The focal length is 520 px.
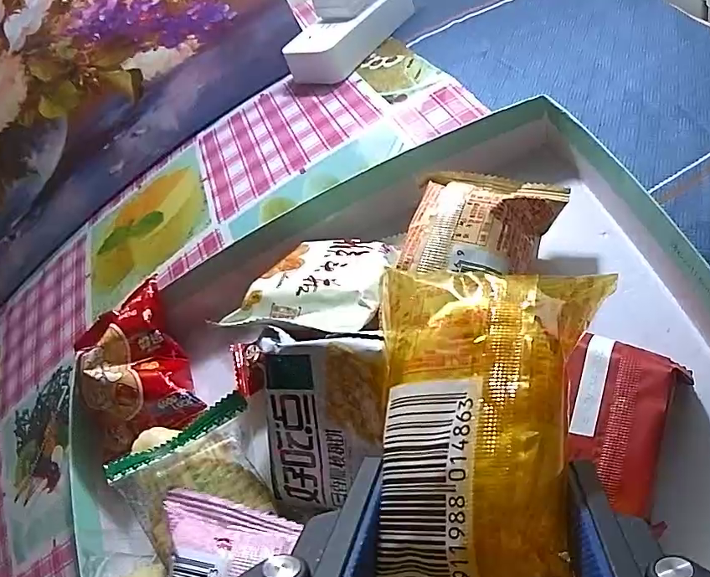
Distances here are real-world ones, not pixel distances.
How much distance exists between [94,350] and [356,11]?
0.936 ft

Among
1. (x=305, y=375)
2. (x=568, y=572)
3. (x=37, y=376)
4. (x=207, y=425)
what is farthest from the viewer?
(x=37, y=376)

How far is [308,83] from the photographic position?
37.0 cm

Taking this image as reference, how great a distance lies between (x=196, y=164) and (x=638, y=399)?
0.339 m

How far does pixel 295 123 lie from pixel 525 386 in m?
0.292

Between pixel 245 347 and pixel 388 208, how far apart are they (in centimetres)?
9.4

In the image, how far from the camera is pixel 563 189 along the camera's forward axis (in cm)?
20.4

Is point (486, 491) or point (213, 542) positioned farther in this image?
point (213, 542)

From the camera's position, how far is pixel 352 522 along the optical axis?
0.090 m

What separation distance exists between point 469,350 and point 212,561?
99 mm

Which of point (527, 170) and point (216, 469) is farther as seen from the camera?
point (527, 170)

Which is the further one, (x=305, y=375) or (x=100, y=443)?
(x=100, y=443)

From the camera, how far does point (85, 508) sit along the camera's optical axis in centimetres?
21.6

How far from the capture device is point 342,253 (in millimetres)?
222

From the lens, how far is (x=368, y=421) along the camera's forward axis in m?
0.158

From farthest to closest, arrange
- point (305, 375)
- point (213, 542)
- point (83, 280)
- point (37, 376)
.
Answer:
point (83, 280)
point (37, 376)
point (305, 375)
point (213, 542)

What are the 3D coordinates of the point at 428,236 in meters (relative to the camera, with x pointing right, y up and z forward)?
(0.027, 0.019, 0.190)

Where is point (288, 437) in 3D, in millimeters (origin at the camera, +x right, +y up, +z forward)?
(-24, -50, 171)

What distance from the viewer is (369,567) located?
8.8 cm

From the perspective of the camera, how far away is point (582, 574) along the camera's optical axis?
78 millimetres

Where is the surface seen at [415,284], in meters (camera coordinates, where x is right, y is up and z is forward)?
(0.015, 0.001, 0.130)

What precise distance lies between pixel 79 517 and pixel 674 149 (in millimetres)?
347

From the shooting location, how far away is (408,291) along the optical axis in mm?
130
